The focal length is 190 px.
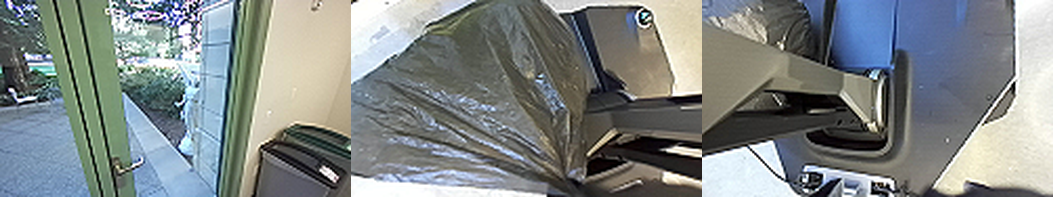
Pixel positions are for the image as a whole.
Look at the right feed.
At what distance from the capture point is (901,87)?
368mm

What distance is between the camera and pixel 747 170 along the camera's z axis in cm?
91.0

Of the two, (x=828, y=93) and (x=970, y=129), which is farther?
(x=970, y=129)

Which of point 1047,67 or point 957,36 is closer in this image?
point 957,36

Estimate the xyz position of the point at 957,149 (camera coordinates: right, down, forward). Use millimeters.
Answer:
(147, 93, 340)

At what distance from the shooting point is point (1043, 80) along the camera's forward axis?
546 millimetres

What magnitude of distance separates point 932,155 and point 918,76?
0.15 metres

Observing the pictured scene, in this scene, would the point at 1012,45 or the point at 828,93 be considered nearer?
the point at 828,93

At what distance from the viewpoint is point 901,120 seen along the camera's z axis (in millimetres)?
364

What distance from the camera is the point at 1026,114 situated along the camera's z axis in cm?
56.6

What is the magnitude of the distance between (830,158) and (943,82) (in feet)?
0.98

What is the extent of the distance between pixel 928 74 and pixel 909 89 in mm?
45

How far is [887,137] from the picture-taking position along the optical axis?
13.87 inches

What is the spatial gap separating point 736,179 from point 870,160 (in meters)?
0.91

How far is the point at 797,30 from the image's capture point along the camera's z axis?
1.142ft

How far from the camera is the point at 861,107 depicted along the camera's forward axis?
11.35 inches

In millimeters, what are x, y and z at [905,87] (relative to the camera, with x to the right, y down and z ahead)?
(56, -22, 366)
